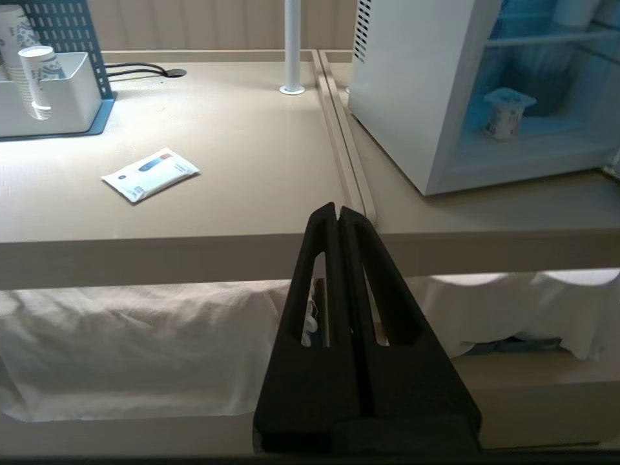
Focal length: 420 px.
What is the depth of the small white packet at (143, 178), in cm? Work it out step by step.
Physical size ≈ 11.8 cm
Edge pixels: (117, 190), (185, 159)
Apparent size = √((185 - 117)² + (190 - 159)²) = 75 px
Distance = focal length × physical size / apparent size = 420 × 11.8 / 75 = 66.1 cm
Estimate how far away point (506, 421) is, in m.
1.078
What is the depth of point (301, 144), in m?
0.766
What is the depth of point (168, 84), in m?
0.968
